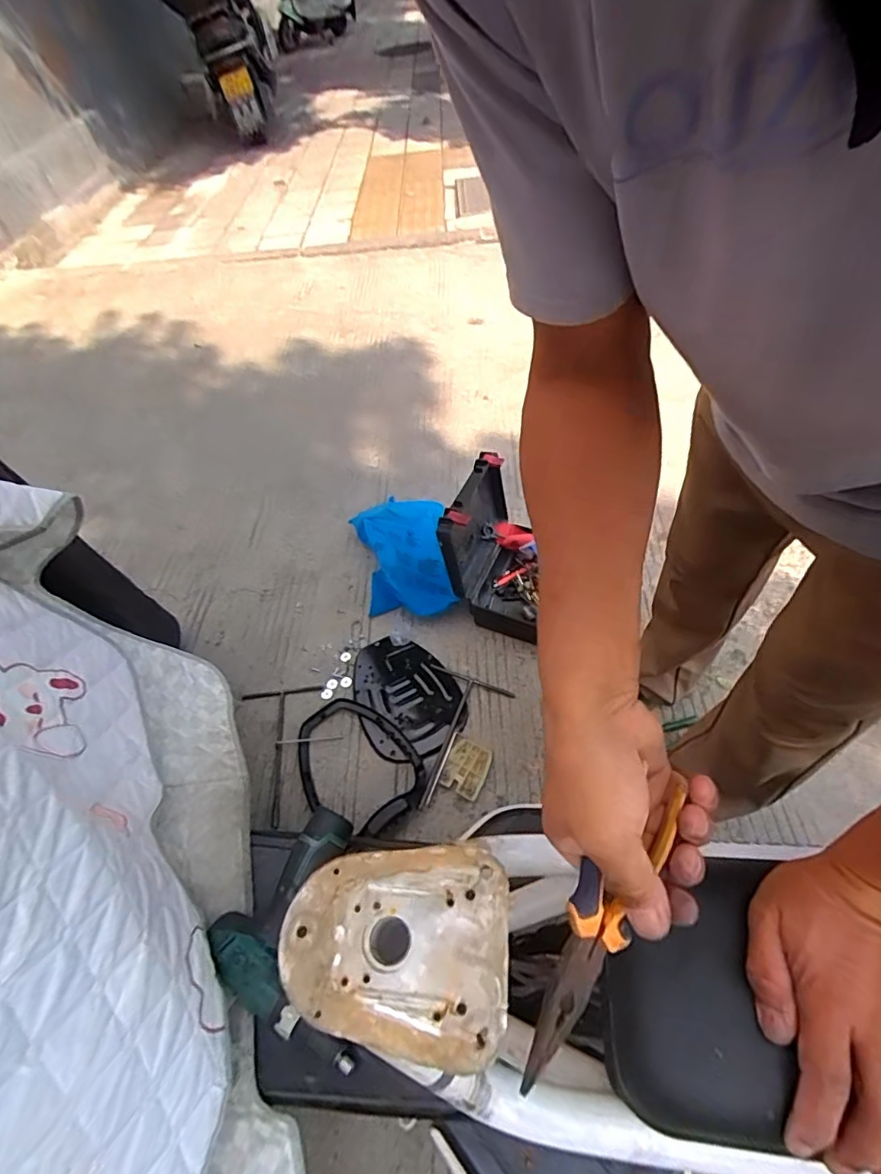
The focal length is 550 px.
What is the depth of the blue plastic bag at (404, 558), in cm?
141.8
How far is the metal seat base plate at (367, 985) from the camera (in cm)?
35.8
